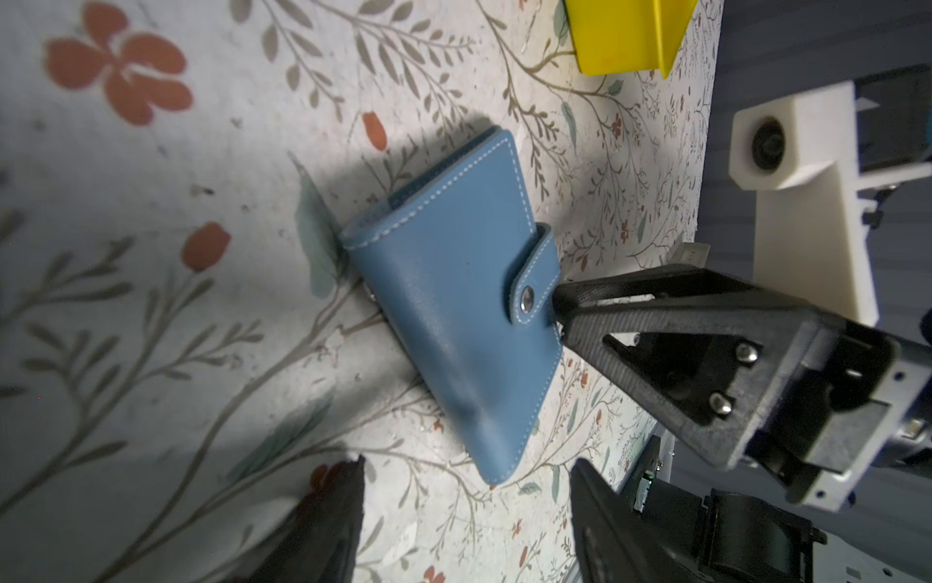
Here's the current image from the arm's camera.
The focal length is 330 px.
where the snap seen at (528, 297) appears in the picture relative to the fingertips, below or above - above
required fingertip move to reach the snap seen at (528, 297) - right: 2.4 centimeters, up: 3.0 centimeters, forward: 4.8 centimeters
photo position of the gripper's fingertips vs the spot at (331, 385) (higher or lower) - lower
